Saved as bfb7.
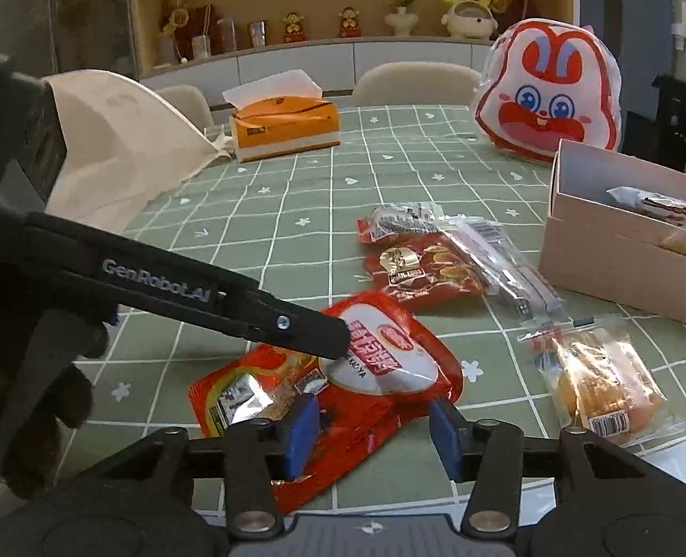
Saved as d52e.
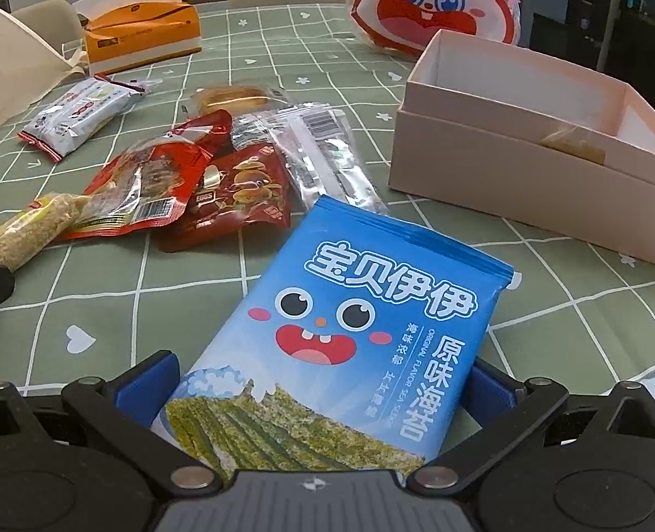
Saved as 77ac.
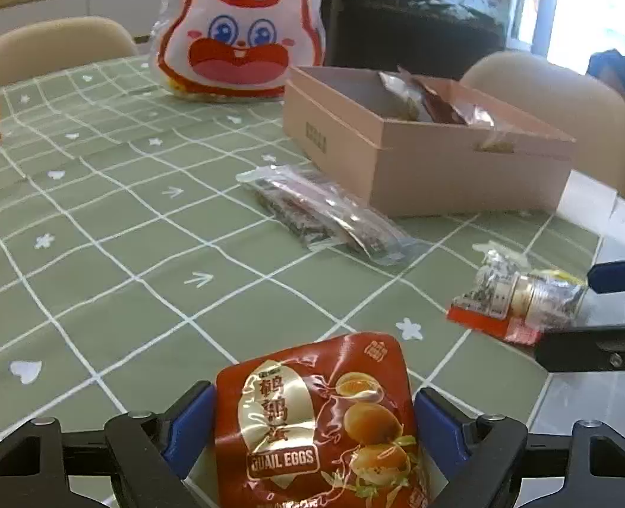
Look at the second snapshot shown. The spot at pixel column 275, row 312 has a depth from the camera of 4.9 inches.
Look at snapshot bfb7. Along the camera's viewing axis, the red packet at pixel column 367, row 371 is 6.4 inches out.
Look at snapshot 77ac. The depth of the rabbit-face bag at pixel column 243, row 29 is 20.0 inches.
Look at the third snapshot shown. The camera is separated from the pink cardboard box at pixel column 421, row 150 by 11.7 inches.
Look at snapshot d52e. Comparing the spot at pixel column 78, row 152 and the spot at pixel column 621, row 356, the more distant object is the spot at pixel column 78, row 152.
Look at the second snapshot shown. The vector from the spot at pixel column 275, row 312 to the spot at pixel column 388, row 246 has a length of 1.7 inches.
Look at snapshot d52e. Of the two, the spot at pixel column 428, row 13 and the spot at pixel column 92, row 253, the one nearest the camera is the spot at pixel column 92, row 253.
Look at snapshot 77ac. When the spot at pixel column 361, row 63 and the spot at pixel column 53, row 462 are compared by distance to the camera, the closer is the spot at pixel column 53, row 462.
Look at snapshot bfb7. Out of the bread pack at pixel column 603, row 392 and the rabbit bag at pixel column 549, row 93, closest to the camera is the bread pack.
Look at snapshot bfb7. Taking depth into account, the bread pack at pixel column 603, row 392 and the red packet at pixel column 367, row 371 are 4.6 inches apart.
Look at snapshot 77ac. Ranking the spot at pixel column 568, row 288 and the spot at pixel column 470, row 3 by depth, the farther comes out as the spot at pixel column 470, row 3.
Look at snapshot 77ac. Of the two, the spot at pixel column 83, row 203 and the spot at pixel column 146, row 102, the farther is the spot at pixel column 146, row 102.
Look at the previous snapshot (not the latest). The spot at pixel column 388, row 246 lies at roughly 5.4 inches from the camera.
